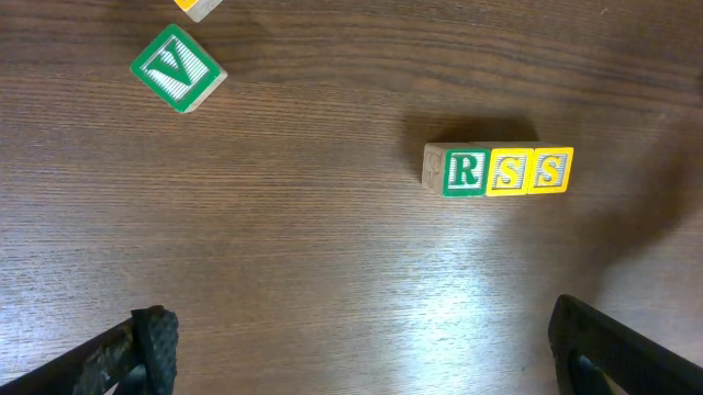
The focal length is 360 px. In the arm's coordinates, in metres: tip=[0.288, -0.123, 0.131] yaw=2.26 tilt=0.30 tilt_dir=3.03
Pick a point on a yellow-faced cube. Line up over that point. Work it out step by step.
Yellow-faced cube: pixel (553, 158)
Spot straight below the gripper: (302, 195)
Offset right in the picture ≈ 0.158 m
Offset up in the picture ≈ 0.027 m
Picture right, in the arm's axes = (cos(yaw), sin(yaw)) = (cos(2.26), sin(2.26)) = (-0.636, 0.772)
Picture up, in the arm's axes = (-sin(yaw), cos(yaw)) = (-0.772, -0.636)
Move = offset right * picture right + offset up * picture up = 0.158 * (-0.636, 0.772) + 0.027 * (-0.772, -0.636) = (-0.121, 0.105) m
New position = tip + move = (0.288, -0.123) + (-0.121, 0.105) = (0.167, -0.018) m
Length of the move = sqrt((-0.121)^2 + 0.105^2) = 0.160 m
Lined up before the move (within 0.02 m)? 0.160 >= 0.02, so no
